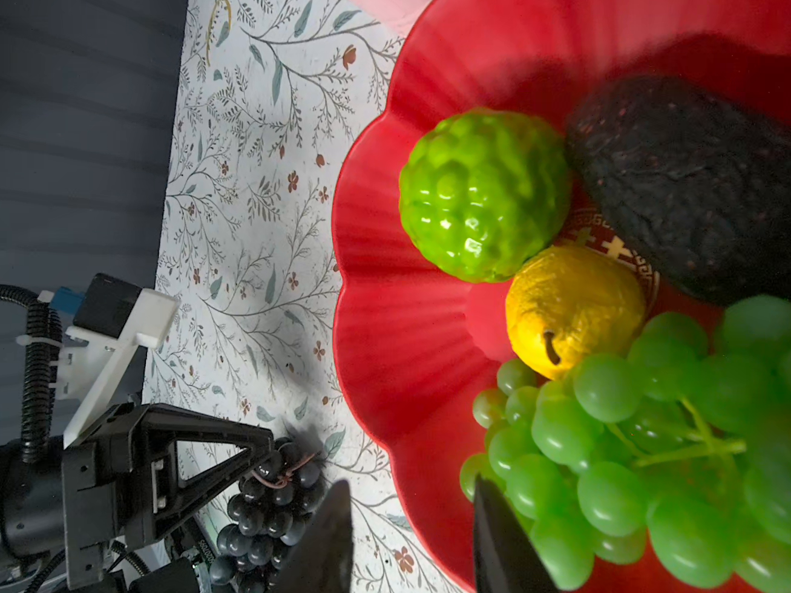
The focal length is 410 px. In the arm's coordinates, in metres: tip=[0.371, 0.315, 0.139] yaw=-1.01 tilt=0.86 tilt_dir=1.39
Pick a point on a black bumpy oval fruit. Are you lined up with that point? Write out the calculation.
Black bumpy oval fruit: at (716, 191)
Spot straight below the gripper: (532, 432)
Error right in the image: about 0.057 m
Error up in the image: about 0.073 m
Image right, in the arm's axes = (cos(yaw), sin(yaw)) = (cos(-1.01), sin(-1.01)) = (0.532, -0.847)
Image up, in the arm's axes = (-sin(yaw), cos(yaw)) = (0.847, 0.532)
Move = error right * image right + error up * image up = 0.057 * (0.532, -0.847) + 0.073 * (0.847, 0.532) = (0.092, -0.009) m
New position = tip + move = (0.371, 0.315) + (0.092, -0.009) = (0.463, 0.306) m
Length of the move = sqrt(0.092^2 + (-0.009)^2) = 0.092 m
Lined up (within 0.02 m)? 0.092 >= 0.02, so no
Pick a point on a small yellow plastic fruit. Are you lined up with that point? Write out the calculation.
Small yellow plastic fruit: at (575, 304)
Spot straight below the gripper: (532, 432)
Error right in the image: about 0.015 m
Error up in the image: about 0.043 m
Image right, in the arm's axes = (cos(yaw), sin(yaw)) = (cos(-1.01), sin(-1.01)) = (0.532, -0.847)
Image up, in the arm's axes = (-sin(yaw), cos(yaw)) = (0.847, 0.532)
Move = error right * image right + error up * image up = 0.015 * (0.532, -0.847) + 0.043 * (0.847, 0.532) = (0.044, 0.010) m
New position = tip + move = (0.371, 0.315) + (0.044, 0.010) = (0.415, 0.325) m
Length of the move = sqrt(0.044^2 + 0.010^2) = 0.045 m
Lined up (within 0.02 m)? 0.045 >= 0.02, so no
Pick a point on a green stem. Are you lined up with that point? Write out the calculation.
Green stem: at (728, 448)
Spot straight below the gripper: (532, 432)
Error right in the image: about 0.057 m
Error up in the image: about 0.009 m, after correcting for the viewing angle (in raw pixels, the point is below the landing spot)
Image right, in the arm's axes = (cos(yaw), sin(yaw)) = (cos(-1.01), sin(-1.01)) = (0.532, -0.847)
Image up, in the arm's axes = (-sin(yaw), cos(yaw)) = (0.847, 0.532)
Move = error right * image right + error up * image up = 0.057 * (0.532, -0.847) + 0.009 * (0.847, 0.532) = (0.038, -0.043) m
New position = tip + move = (0.371, 0.315) + (0.038, -0.043) = (0.409, 0.272) m
Length of the move = sqrt(0.038^2 + (-0.043)^2) = 0.057 m
Lined up (within 0.02 m)? 0.057 >= 0.02, so no
